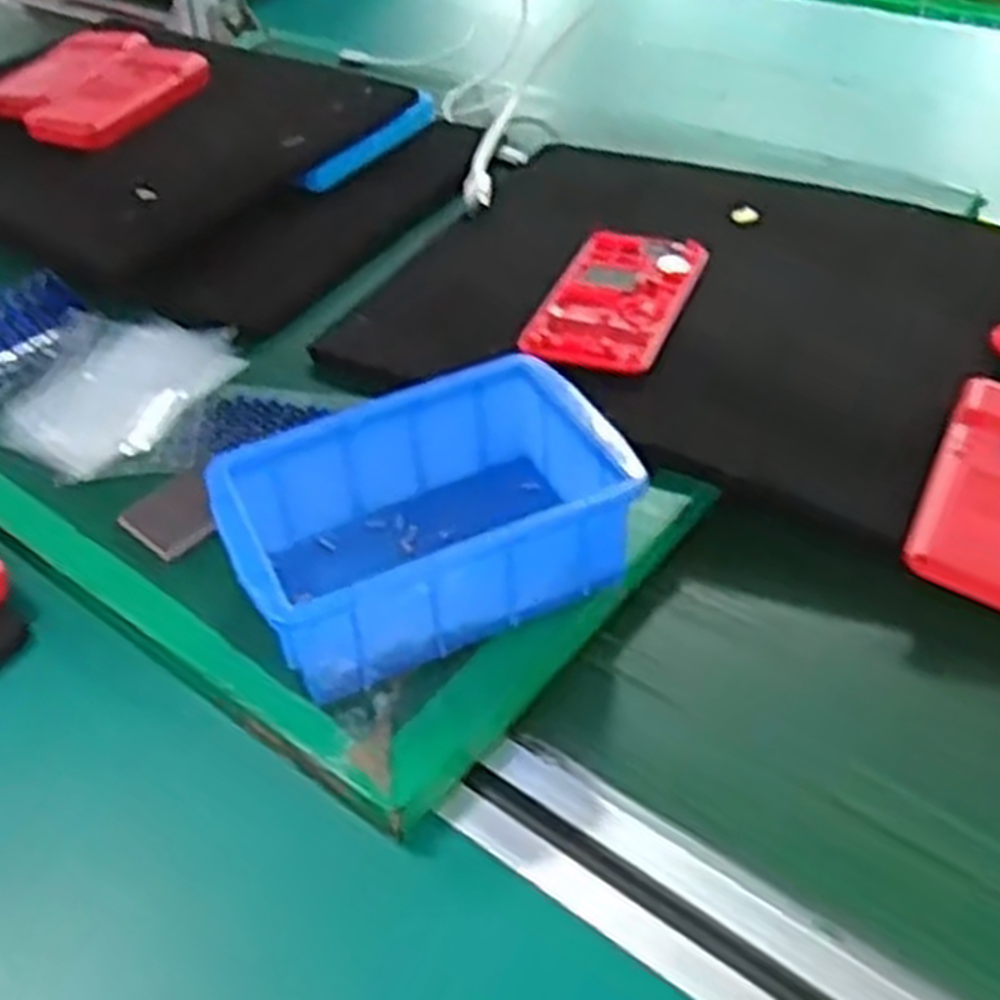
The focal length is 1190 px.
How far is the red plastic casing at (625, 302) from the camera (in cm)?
59.8
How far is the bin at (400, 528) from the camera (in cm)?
46.8
